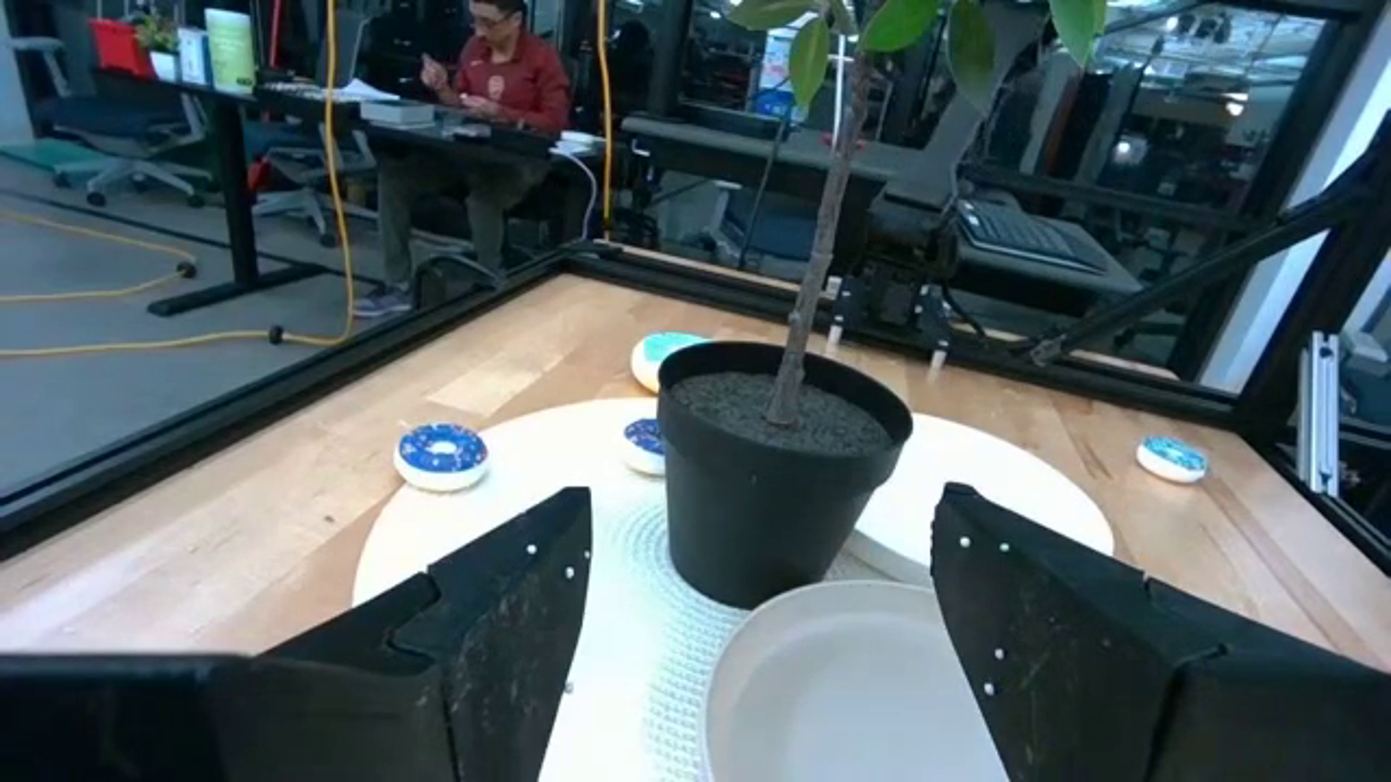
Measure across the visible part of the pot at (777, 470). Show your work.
Real span ≈ 9.6 cm
Edges: (667, 467), (879, 488)
Apparent span = sqrt((879 - 667)^2 + (488 - 467)^2) = 213 px
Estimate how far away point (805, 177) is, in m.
1.068
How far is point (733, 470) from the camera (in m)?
0.297
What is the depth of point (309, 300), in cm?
267.3
